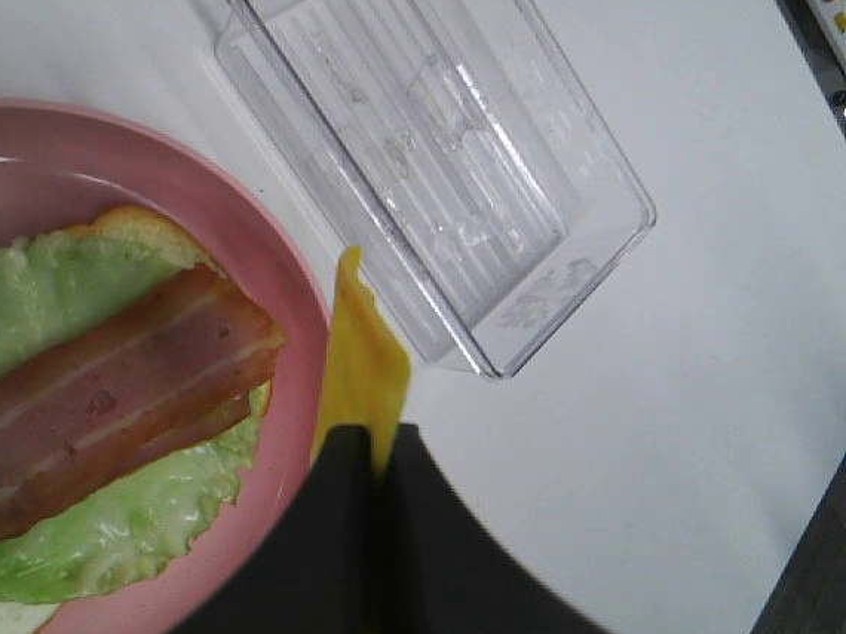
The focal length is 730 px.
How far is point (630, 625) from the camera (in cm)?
38.5
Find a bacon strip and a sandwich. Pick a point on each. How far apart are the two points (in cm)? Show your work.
Bacon strip: pixel (12, 452), depth ≈ 22.2 cm
Sandwich: pixel (85, 377), depth ≈ 23.6 cm
Difference across the image ≈ 2.6 cm
Depth difference = 23.6 - 22.2 = 1.4 cm
Total distance = √(difference across the image² + depth difference²) = √(2.6² + 1.4²) = 3.0 cm
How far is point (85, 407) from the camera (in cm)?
23.5
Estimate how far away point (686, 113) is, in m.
0.469
